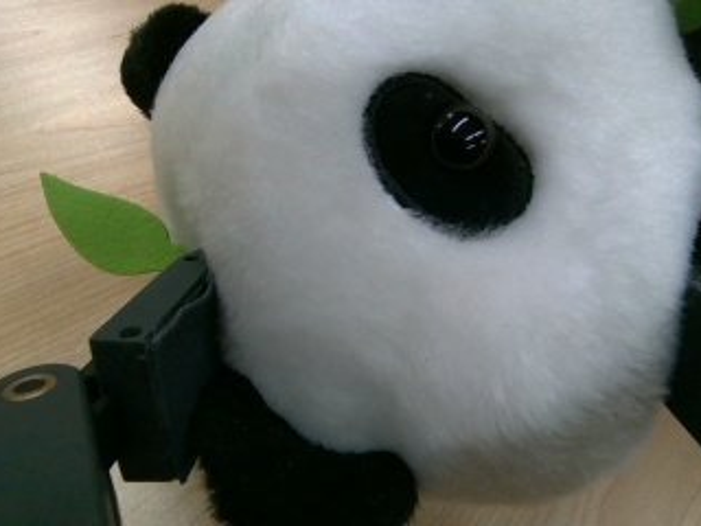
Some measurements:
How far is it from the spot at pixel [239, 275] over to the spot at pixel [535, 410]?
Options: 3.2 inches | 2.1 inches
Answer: 2.1 inches
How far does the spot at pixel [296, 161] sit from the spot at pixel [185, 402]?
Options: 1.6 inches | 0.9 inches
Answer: 1.6 inches
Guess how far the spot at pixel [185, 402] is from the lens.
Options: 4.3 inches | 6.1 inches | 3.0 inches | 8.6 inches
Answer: 3.0 inches
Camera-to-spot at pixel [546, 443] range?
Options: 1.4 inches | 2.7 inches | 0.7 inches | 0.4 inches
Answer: 2.7 inches
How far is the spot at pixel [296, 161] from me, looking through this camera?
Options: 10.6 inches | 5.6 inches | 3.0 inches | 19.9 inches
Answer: 3.0 inches
